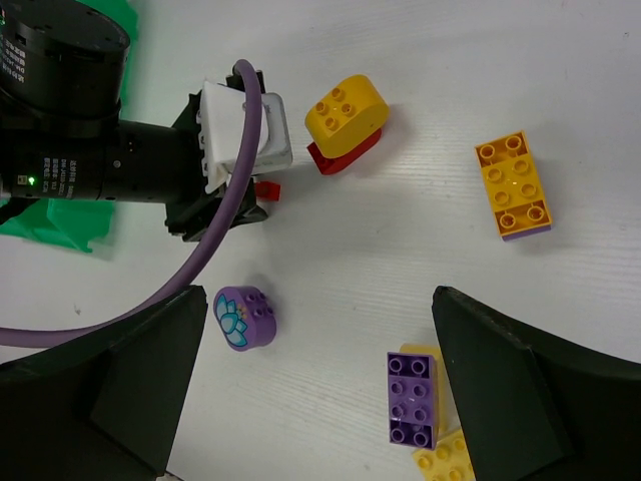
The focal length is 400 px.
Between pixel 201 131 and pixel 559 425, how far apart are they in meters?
0.245

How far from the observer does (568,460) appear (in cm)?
6.8

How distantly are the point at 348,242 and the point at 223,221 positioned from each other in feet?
0.572

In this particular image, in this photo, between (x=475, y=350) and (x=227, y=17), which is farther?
(x=227, y=17)

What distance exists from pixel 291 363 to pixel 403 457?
12.1cm

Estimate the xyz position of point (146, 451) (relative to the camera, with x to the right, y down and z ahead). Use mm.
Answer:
(-44, 55, 101)

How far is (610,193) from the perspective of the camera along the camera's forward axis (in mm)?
255

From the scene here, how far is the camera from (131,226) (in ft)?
1.625

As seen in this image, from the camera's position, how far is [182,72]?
1.545ft

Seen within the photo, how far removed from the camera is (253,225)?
398 millimetres

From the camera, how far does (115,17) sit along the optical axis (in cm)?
48.9

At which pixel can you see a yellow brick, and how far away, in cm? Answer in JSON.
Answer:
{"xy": [441, 462], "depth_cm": 28.3}

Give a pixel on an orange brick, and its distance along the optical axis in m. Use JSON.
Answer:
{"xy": [513, 183], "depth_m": 0.249}

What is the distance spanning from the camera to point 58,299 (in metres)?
0.565

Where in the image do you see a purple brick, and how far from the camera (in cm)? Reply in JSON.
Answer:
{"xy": [414, 398], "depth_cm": 26.8}

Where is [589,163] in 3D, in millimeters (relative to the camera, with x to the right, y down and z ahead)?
(183, -50, 262)

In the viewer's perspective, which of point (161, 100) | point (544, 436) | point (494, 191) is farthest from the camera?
point (161, 100)

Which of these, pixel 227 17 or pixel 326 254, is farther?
pixel 227 17

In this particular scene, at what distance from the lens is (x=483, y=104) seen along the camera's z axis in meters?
0.298

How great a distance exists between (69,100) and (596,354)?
0.786 feet
